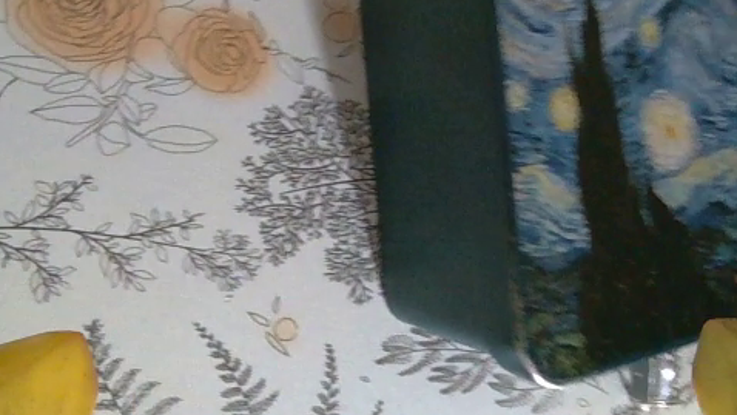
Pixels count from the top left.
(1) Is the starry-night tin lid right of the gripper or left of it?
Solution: right
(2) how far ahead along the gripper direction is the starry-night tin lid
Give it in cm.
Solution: 9.8
